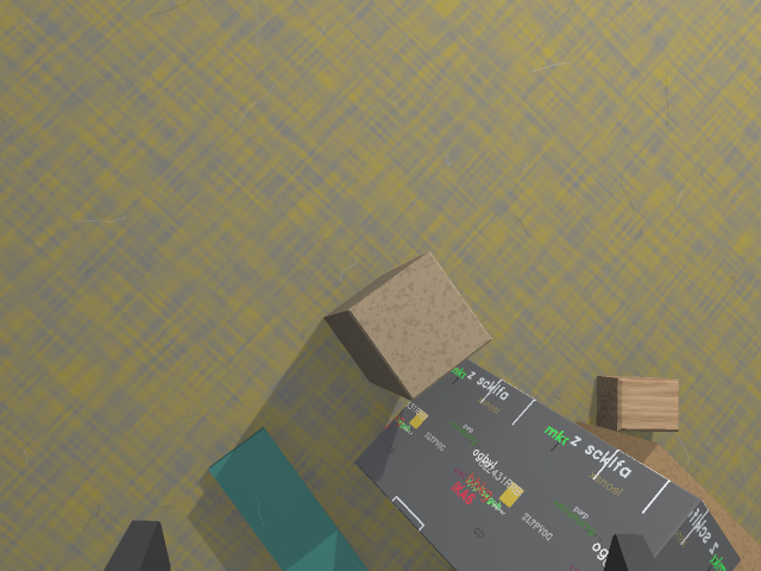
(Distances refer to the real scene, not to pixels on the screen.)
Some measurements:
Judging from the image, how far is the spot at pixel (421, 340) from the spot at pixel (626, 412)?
approximately 14.4 centimeters
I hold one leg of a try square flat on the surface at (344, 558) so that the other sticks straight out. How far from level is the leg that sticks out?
approximately 90°
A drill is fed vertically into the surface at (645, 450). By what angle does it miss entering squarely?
approximately 89°
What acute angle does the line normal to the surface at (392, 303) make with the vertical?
approximately 0°
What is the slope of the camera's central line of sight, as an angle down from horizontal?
approximately 80°
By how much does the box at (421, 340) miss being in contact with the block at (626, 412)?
approximately 9.0 centimeters
